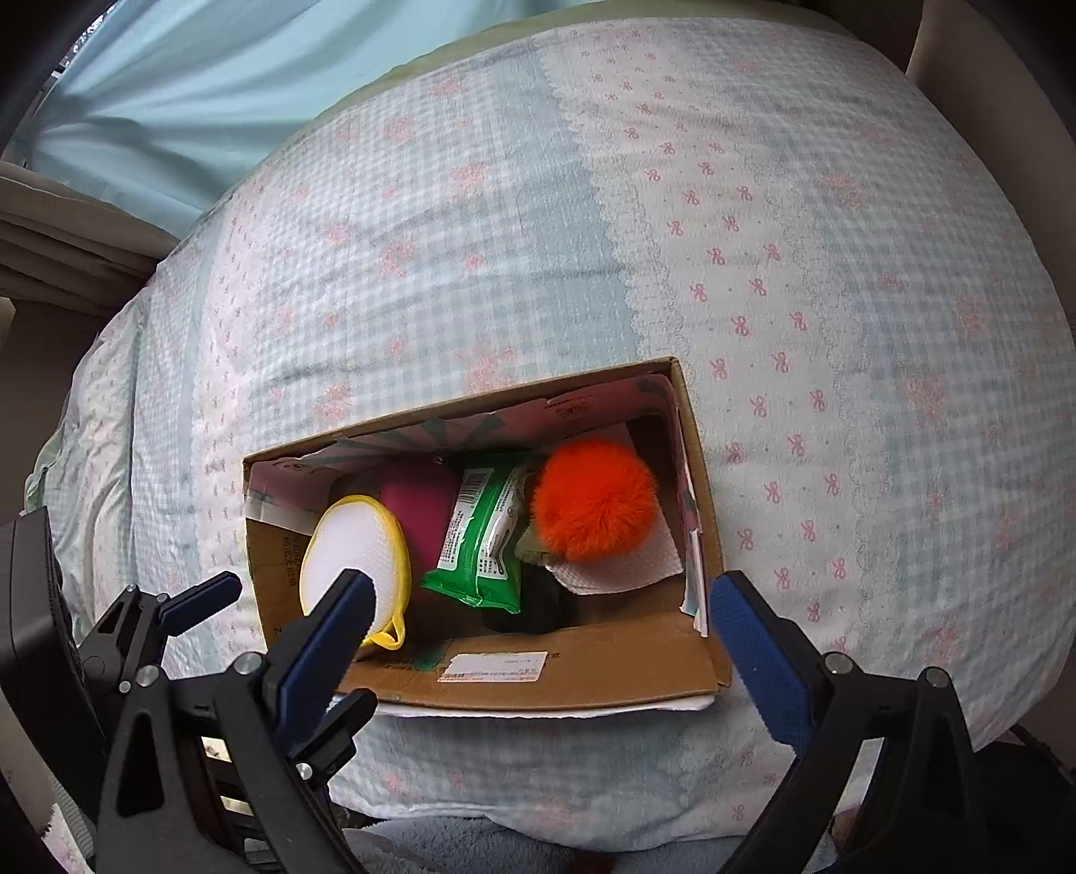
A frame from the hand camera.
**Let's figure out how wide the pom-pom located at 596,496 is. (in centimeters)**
I'd estimate 7.0 cm.

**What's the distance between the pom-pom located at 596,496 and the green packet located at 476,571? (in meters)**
Somewhere around 0.086 m.

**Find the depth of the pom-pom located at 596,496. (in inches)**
8.4 in or so.

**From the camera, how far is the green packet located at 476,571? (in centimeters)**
The camera is 23.8 cm from the green packet located at 476,571.

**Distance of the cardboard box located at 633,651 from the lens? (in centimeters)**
About 21.8 cm from the camera.

